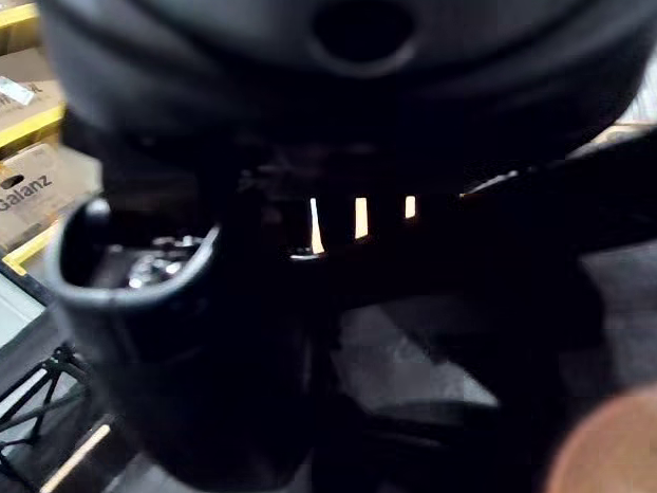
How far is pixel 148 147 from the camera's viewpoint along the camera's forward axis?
0.055 m

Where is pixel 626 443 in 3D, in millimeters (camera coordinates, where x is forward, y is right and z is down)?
(72, 71, 47)

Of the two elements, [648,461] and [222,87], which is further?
[648,461]

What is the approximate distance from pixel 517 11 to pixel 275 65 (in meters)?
0.034

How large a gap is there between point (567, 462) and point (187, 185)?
10.2 cm

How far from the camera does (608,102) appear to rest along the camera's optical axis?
0.052 meters

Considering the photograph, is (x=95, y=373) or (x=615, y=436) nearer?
(x=95, y=373)

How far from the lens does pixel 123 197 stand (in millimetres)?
55

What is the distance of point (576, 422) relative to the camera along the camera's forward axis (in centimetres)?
7.5

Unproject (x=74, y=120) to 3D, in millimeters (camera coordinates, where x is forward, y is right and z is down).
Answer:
(57, -45, -22)

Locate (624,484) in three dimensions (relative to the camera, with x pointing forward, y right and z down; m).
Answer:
(0.070, 0.070, 0.056)

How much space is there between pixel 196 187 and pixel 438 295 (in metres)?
0.073

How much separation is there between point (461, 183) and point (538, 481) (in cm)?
7.1

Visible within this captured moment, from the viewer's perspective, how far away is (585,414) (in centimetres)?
7.5

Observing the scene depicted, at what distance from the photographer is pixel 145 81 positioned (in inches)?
1.95

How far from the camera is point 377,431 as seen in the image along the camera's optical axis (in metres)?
0.085

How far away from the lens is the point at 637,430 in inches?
2.86

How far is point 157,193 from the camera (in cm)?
5.6

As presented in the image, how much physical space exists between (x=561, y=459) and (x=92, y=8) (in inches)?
4.89

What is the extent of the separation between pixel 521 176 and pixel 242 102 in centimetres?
6.6

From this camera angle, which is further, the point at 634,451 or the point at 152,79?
the point at 634,451
